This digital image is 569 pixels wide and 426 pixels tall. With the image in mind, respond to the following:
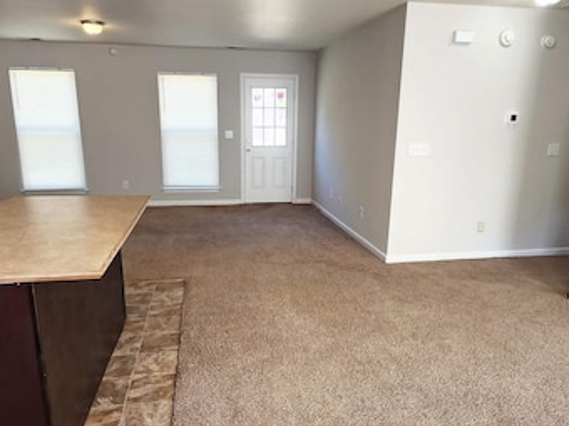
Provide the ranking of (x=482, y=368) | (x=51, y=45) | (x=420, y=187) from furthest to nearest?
(x=51, y=45)
(x=420, y=187)
(x=482, y=368)

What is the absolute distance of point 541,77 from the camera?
4149 millimetres

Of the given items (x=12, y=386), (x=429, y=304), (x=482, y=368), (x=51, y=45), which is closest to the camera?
(x=12, y=386)

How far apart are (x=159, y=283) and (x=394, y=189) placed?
2.32 meters

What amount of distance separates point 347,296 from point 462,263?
5.06 ft

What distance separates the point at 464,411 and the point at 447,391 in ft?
0.53

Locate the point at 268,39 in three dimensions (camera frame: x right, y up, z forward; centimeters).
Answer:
(-22, 220, 561)

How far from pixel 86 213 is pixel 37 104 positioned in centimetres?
463

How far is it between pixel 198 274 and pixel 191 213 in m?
2.53

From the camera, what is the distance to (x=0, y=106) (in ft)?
19.3

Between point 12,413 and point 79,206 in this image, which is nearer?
point 12,413

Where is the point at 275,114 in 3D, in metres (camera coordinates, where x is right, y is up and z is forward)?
(-0.16, 1.52, 6.79)

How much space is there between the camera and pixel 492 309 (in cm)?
326

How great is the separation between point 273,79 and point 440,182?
11.2ft

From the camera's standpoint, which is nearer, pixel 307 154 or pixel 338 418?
pixel 338 418

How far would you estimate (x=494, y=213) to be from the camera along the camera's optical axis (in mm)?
4402

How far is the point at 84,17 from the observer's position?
4.33 meters

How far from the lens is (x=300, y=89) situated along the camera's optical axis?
22.1 feet

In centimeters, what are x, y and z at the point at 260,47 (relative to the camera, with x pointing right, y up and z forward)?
(-37, 236, 630)

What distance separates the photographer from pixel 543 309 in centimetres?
328

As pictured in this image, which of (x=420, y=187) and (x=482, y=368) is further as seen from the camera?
(x=420, y=187)

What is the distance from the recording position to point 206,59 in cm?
637

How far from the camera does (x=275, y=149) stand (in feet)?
22.6
